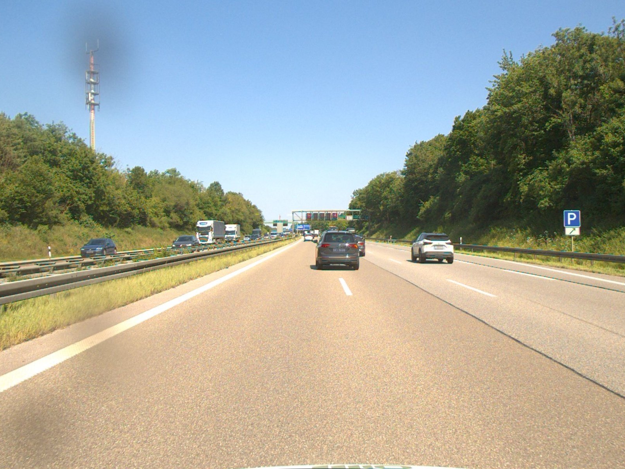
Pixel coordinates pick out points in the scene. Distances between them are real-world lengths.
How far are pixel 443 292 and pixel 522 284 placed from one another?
13.6 feet

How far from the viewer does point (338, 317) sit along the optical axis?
11628 mm

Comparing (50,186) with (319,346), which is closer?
(319,346)

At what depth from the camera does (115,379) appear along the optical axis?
260 inches

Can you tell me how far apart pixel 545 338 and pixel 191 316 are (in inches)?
236

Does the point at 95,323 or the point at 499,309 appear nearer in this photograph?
the point at 95,323

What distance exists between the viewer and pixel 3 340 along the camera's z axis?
26.5ft

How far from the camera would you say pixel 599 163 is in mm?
41784

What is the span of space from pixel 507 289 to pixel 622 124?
30381 millimetres

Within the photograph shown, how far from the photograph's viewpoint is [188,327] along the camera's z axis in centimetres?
1018

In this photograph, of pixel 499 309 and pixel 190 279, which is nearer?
pixel 499 309

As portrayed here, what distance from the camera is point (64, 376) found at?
6701 millimetres

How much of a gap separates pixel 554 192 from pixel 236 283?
3735 centimetres

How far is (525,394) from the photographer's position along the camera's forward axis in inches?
239

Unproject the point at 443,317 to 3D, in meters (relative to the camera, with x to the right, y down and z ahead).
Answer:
(2.40, 1.46, 11.50)

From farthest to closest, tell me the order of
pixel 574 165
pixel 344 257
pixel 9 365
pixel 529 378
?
pixel 574 165 → pixel 344 257 → pixel 9 365 → pixel 529 378

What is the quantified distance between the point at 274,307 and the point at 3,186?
60553 millimetres

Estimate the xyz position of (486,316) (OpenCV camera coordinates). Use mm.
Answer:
(3288, 1473, 11844)

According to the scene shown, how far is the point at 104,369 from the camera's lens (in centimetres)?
701

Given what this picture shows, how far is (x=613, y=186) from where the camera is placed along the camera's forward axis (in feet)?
133

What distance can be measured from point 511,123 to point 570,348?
59727 mm

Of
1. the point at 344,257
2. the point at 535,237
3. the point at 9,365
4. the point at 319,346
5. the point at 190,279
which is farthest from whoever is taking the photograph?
the point at 535,237

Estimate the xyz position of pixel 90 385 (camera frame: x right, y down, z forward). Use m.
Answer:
(-2.24, 1.45, 6.42)
